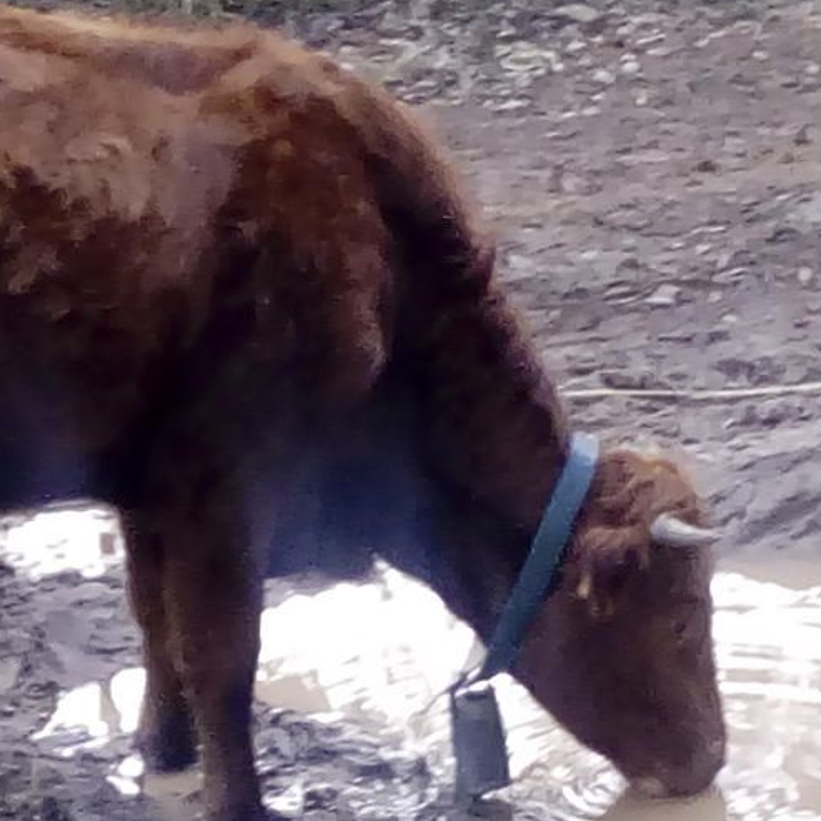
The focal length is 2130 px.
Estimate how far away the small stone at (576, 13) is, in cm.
1077.3
